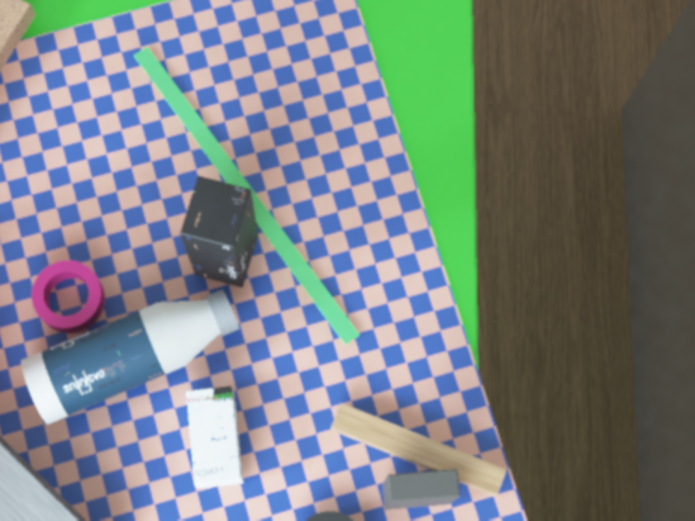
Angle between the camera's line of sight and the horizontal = 75°
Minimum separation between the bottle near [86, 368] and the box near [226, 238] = 1cm
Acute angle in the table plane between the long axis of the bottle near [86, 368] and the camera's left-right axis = 24°
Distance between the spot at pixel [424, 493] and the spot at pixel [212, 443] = 15cm
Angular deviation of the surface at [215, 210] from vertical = 90°
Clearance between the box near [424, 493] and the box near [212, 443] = 10cm
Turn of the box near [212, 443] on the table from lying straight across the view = 83°
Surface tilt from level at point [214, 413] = 0°
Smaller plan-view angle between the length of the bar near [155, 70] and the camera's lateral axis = 54°
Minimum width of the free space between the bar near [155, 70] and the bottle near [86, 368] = 5cm
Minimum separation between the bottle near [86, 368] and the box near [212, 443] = 2cm
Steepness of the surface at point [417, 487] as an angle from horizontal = 0°
